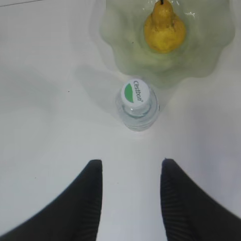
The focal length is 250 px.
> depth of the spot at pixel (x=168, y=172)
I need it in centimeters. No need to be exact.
I'd say 10 cm.
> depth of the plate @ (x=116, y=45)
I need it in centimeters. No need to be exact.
I'd say 42 cm.
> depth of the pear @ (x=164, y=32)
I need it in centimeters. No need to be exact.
I'd say 39 cm.
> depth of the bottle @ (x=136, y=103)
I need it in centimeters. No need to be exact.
I'd say 26 cm.
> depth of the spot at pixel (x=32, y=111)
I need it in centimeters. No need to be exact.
I'd say 45 cm.
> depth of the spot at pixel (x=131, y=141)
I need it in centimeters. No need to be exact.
I'd say 43 cm.
